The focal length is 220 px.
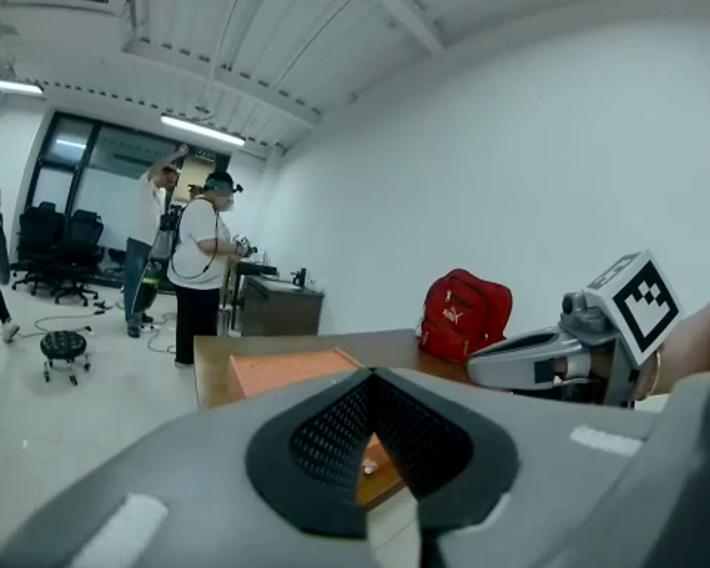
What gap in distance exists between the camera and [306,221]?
2.243m

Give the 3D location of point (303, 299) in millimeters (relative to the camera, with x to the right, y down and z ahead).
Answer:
(-406, 126, 1760)

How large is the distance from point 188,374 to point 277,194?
2.643 m

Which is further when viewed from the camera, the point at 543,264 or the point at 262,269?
the point at 262,269

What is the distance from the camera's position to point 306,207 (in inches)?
89.90

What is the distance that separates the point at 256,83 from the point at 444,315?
3016mm

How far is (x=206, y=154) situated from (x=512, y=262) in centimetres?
449.9

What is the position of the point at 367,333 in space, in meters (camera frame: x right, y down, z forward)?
(0.055, 0.220, 0.977)

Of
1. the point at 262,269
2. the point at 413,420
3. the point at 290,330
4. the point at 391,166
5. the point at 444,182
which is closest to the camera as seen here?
the point at 413,420

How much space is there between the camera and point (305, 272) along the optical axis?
209.4cm

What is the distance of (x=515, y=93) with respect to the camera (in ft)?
2.485

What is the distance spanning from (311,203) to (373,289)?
4.292 ft

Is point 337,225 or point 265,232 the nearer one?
point 337,225

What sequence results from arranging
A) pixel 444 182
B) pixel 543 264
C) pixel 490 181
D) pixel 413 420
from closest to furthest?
1. pixel 413 420
2. pixel 543 264
3. pixel 490 181
4. pixel 444 182

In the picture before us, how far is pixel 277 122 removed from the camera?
2693 mm

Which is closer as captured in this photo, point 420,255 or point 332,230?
point 420,255

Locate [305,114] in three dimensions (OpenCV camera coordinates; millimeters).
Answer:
(-644, -2110, 2321)

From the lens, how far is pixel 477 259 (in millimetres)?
943

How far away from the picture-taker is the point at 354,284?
158.0 cm

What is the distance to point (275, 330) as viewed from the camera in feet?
5.454

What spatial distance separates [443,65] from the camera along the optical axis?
1.096 metres

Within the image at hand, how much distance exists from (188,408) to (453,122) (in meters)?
2.353

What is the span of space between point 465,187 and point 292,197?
2211mm
